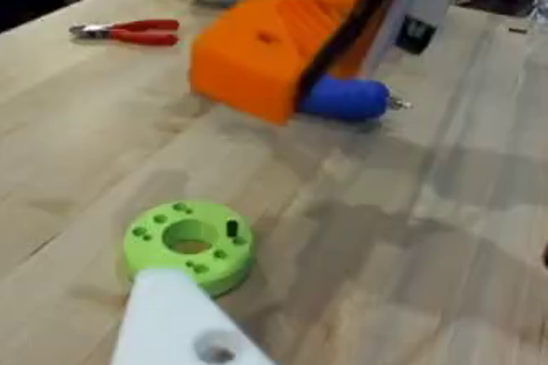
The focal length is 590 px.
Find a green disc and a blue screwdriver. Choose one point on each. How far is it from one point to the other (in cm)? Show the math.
Green disc: pixel (187, 237), depth ≈ 42.1 cm
Blue screwdriver: pixel (347, 100), depth ≈ 56.5 cm
Difference in the image plane ≈ 17.8 cm
Depth difference = 56.5 - 42.1 = 14.4 cm
Distance = √(difference in the image plane² + depth difference²) = √(17.8² + 14.4²) = 22.9 cm
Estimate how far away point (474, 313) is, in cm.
39.0
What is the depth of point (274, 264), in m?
0.42
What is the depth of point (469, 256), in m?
0.44
